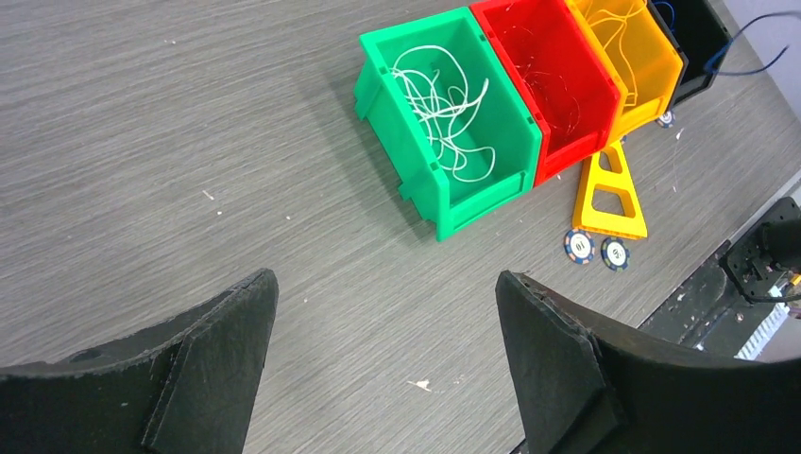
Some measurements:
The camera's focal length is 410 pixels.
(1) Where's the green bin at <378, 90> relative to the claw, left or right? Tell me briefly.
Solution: Left, judging by the image.
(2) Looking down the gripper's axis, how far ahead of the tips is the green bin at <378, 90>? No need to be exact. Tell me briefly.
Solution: Roughly 23 centimetres.
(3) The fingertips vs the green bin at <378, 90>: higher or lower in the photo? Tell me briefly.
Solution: The fingertips are lower in the photo.
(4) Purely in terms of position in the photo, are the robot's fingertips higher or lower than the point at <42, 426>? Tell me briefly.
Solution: In the photo, the robot's fingertips appear higher than the point at <42, 426>.
